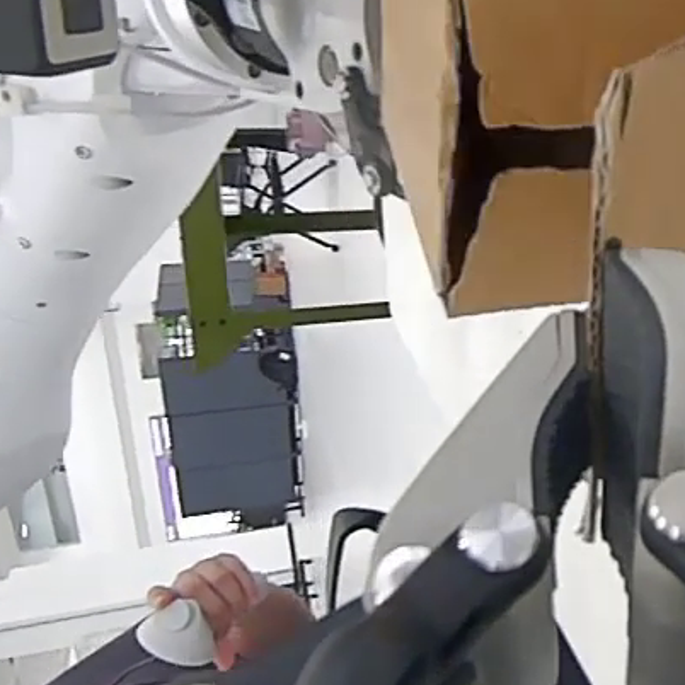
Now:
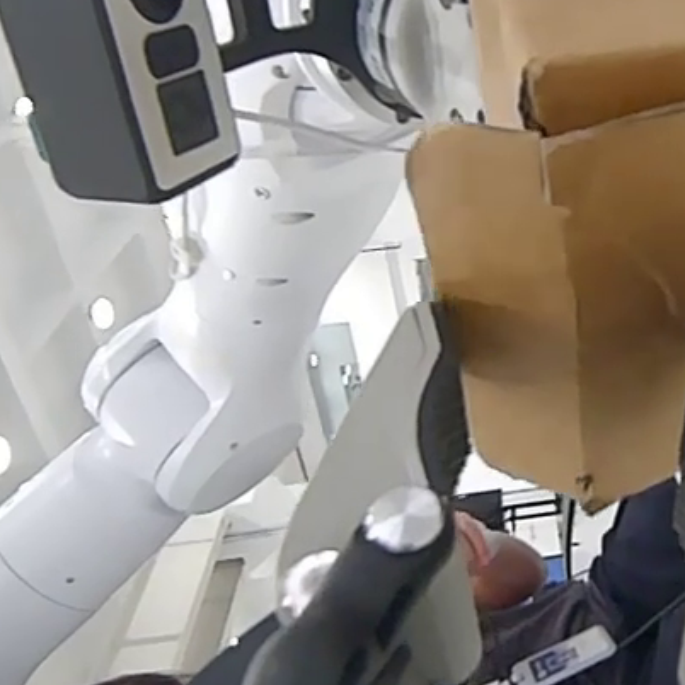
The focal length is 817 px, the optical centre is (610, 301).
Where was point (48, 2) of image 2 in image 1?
out of view
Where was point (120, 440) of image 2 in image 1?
out of view
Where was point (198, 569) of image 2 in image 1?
out of view
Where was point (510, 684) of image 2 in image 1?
out of view
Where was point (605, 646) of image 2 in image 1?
out of view
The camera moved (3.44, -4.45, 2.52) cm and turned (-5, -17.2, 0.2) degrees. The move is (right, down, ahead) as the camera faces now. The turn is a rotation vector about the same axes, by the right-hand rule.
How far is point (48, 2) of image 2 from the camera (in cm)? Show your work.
Same point in image 1: out of view, so can't triangulate
Depth by eye ≈ 16.7 cm
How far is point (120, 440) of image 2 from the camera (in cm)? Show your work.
Same point in image 1: out of view, so can't triangulate
Depth by eye ≈ 47.6 cm
